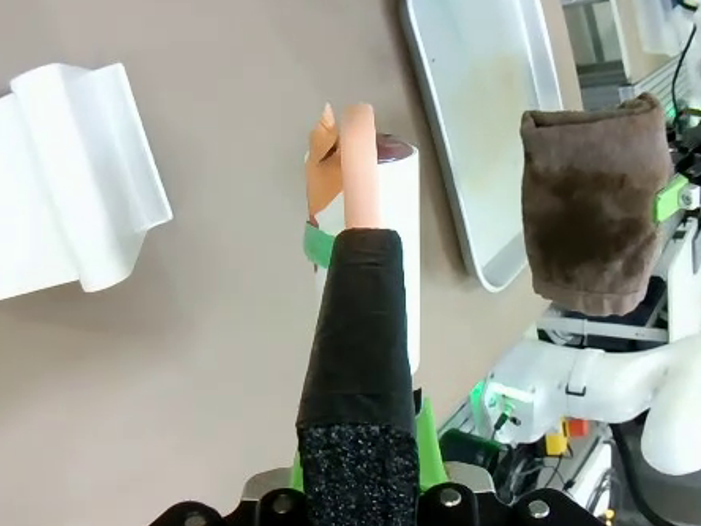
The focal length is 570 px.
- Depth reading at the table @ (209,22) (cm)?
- ~38.3cm.
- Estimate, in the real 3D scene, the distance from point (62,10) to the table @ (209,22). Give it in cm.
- ~11.2cm.
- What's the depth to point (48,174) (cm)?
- ~23.5cm.
